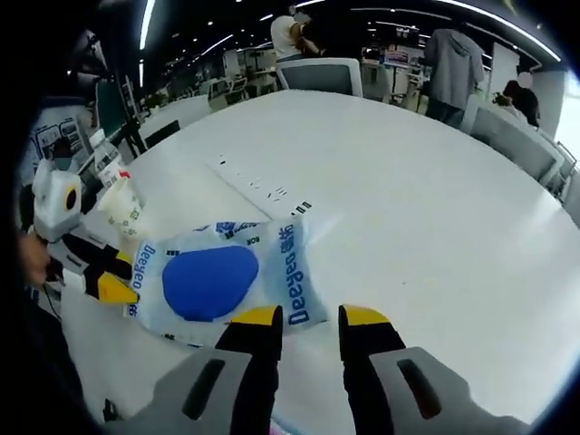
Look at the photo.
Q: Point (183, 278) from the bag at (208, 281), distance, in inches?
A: 1.3 inches.
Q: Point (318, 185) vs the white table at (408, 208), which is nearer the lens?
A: The white table at (408, 208).
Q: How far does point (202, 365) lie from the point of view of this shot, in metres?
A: 0.053 metres.
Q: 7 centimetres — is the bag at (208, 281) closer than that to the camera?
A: No.
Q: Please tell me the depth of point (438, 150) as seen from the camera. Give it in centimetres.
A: 32.1 centimetres.
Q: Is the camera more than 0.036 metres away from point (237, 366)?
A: Yes.
